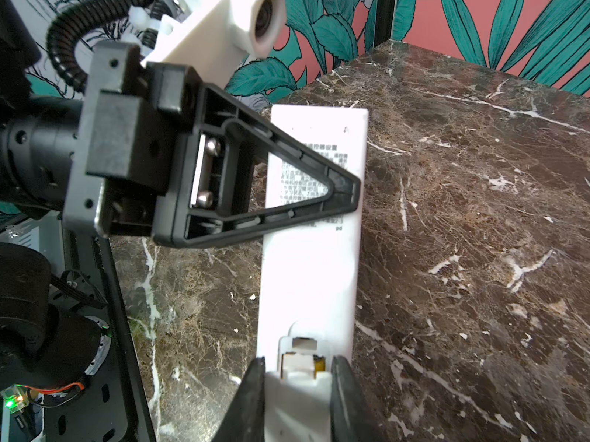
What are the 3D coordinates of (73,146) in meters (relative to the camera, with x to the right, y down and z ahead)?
(-0.095, -0.030, 0.107)

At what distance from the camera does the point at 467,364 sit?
21.4 centimetres

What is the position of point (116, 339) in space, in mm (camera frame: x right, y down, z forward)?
(-196, 122, 268)

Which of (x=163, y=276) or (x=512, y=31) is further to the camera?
(x=512, y=31)

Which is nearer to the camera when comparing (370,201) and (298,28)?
(370,201)

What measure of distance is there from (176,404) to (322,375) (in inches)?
8.82

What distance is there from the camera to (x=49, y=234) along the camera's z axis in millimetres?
384

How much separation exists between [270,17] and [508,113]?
0.43 metres

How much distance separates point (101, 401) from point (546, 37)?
779 mm

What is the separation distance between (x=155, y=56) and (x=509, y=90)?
1.801ft

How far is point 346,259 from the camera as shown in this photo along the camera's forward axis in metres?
0.12

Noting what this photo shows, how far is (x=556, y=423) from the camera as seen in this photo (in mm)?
184

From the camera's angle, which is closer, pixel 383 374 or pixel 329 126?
pixel 329 126

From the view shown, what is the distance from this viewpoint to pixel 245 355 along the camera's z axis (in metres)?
0.24

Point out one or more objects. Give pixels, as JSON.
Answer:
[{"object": "batteries", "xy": [319, 359]}]

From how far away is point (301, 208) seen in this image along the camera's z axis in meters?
0.12

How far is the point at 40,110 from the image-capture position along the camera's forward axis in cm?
11.3

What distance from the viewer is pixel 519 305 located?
23.5 centimetres
